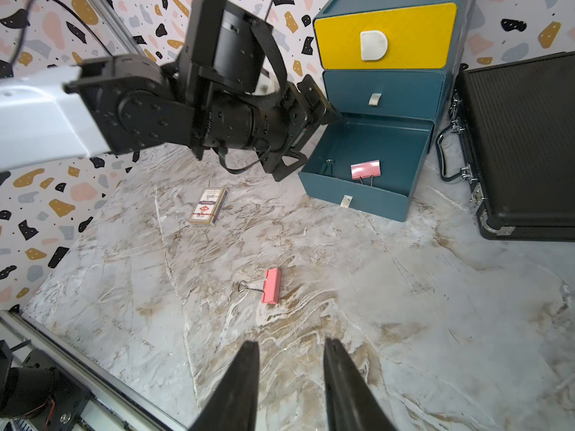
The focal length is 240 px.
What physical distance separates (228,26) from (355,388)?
0.245 meters

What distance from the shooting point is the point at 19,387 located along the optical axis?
38.2cm

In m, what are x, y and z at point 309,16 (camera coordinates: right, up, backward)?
(0.051, 0.416, -0.538)

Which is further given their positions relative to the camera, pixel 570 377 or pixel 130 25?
pixel 130 25

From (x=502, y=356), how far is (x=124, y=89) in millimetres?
445

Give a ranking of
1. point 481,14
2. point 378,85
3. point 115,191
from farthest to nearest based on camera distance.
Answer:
point 115,191
point 481,14
point 378,85

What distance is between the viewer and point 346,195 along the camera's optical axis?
0.402 metres

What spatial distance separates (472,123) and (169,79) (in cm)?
42.0

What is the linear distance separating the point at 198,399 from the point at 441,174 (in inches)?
19.50

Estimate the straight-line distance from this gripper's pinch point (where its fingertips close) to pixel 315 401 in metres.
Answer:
0.267

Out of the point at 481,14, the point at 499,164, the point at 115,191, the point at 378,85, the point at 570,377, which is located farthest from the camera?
the point at 115,191

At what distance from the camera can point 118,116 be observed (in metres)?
0.197

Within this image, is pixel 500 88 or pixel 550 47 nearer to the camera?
pixel 500 88

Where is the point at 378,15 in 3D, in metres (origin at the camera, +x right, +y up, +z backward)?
(0.115, 0.235, -0.300)

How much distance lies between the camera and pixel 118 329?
454 millimetres

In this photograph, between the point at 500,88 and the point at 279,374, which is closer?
the point at 279,374

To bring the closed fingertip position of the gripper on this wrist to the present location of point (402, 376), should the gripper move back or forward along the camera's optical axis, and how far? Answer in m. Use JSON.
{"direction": "forward", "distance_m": 0.190}

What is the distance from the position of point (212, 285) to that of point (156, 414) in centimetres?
18.2

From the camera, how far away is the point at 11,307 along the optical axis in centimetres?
61.0

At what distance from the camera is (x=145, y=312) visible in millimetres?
455

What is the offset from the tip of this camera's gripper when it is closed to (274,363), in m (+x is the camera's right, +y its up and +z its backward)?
(-0.020, -0.144, -0.244)

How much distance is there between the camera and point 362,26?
319 mm

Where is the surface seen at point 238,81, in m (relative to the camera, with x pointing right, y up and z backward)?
(-0.045, 0.116, -0.224)

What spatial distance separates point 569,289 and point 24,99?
1.800 ft

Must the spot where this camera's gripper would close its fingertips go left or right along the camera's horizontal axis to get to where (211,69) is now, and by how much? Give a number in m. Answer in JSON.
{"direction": "left", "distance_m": 0.069}

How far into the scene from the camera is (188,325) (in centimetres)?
41.2

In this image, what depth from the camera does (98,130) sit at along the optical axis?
0.650ft
